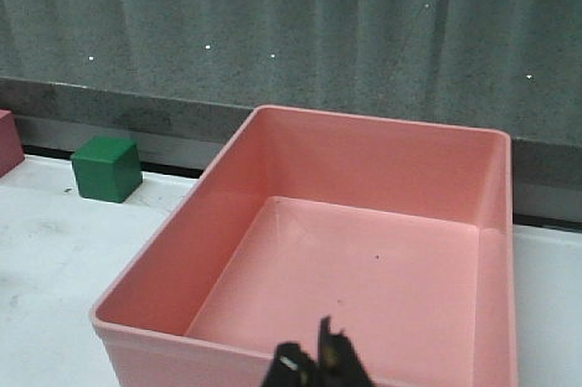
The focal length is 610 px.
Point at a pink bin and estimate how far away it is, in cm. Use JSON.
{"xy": [370, 222], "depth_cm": 60.7}
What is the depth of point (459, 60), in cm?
73.8
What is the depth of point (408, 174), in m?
0.590
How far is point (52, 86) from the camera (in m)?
0.659
